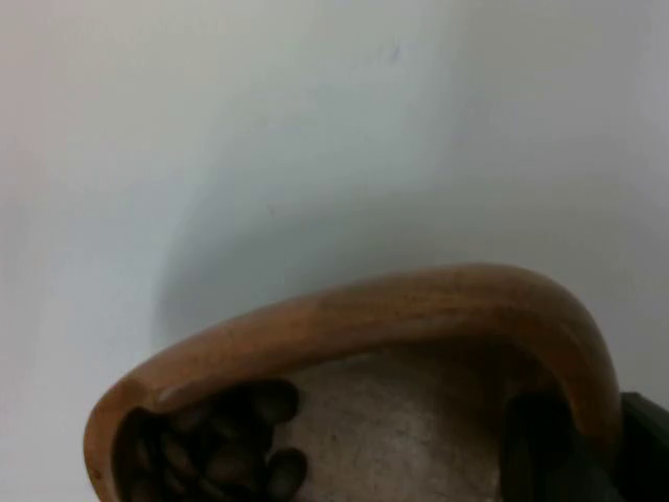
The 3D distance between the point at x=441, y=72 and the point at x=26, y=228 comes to 0.111 metres.
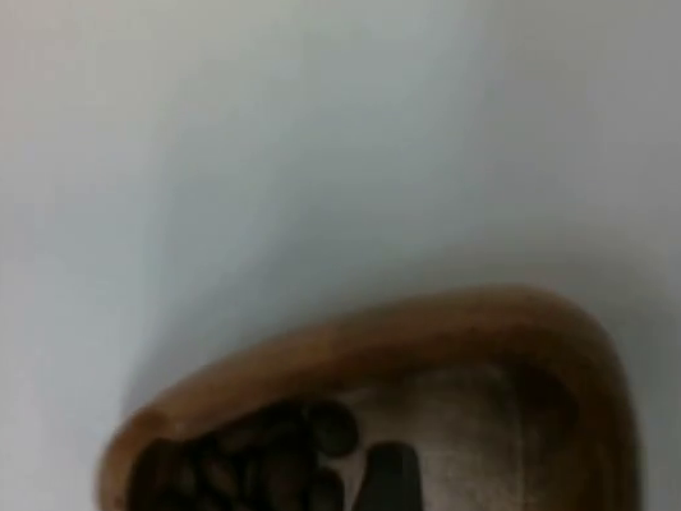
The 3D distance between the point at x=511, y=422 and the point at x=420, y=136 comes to 0.058 metres.
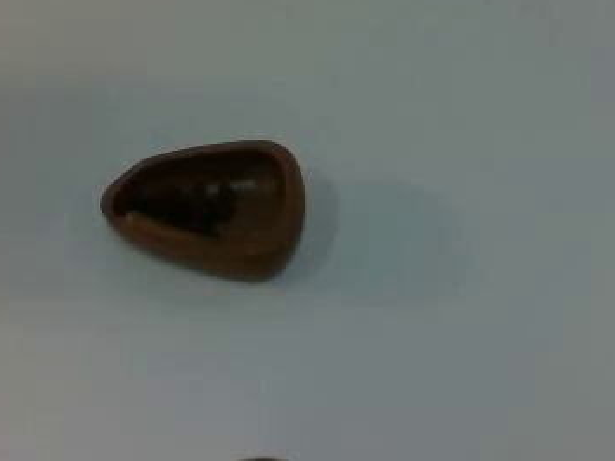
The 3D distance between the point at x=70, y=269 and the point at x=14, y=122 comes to 0.108 metres.
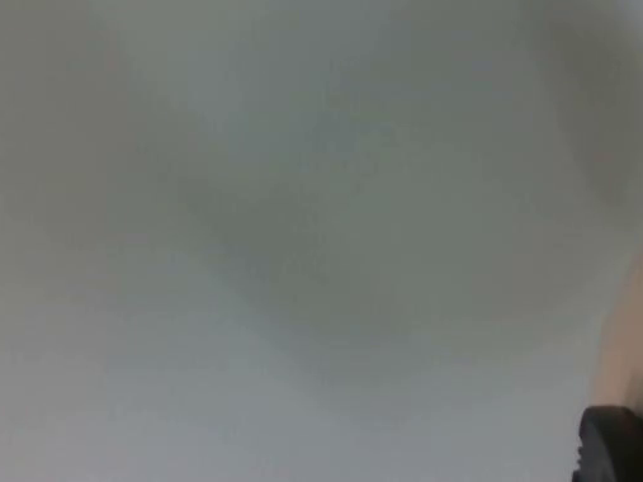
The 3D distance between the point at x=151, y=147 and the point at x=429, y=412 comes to 0.129 metres.
